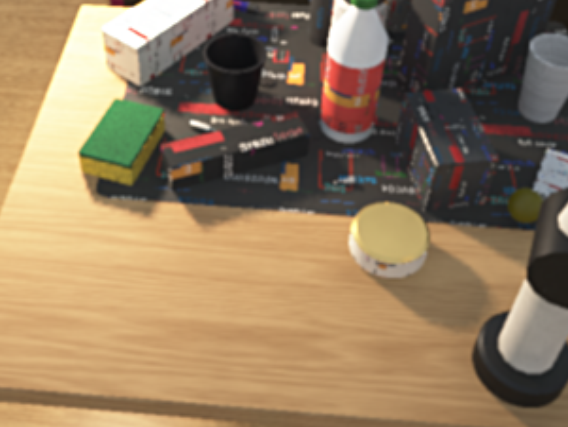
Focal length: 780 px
need distance the cup near column 548, row 78 to pixel column 399, row 257
Answer in inches. Just the number.
13.0
Checking: how far is the box near column 446, row 150 from my camera right now? Answer in inches. Just the number.
35.0
State how much farther from the camera pixel column 565, row 16 is than the cup near column 548, row 78. Answer in inches. Just the number.
20.4
Pixel column 512, row 393 and pixel column 131, row 172: which one is nearer to the camera?
pixel column 512, row 393
Which sits closer to the camera, pixel column 202, row 125 or pixel column 399, row 257, in this frame?
pixel column 399, row 257
